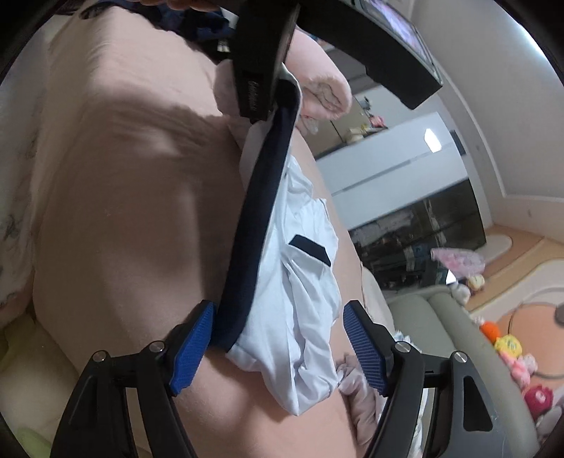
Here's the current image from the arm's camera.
Report the point-to-point distance between the surface at column 99, row 237 and the surface at column 432, row 115.
A. 245.8 cm B. 130.8 cm C. 462.1 cm D. 69.6 cm
A
What depth would a depth sensor at the camera report for the surface at column 314, row 157?
A. 342.8 cm B. 197.9 cm
B
What's the z-distance of the surface at column 198, row 330 from the camera?
A. 14.5 cm B. 24.6 cm C. 8.5 cm
C
From the camera's point of view, is the surface at column 433, row 226 or the surface at column 255, row 197 farther away?
A. the surface at column 433, row 226 B. the surface at column 255, row 197
A
